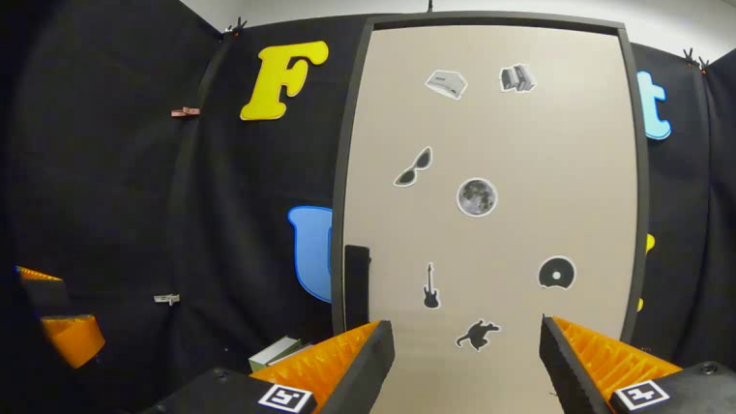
**What's the extra depth of pixel (271, 137) beyond pixel (444, 346)? Tell me briefly.**
Around 59.9 cm, I think.

**What's the extra depth of pixel (273, 251) beyond pixel (474, 251)? Tell me briefly.**
Around 61.3 cm, I think.

**What's the extra depth of pixel (663, 38) beyond pixel (340, 276)? Tell me briefly.**
Around 37.6 cm, I think.

**Pixel (439, 351) is how far from the camera? Answer in a sentence.**
It's about 33.8 cm away.

**Could you work out the distance between pixel (663, 38) and pixel (444, 346)? Tell me briefly.**
Estimated: 171.8 cm.

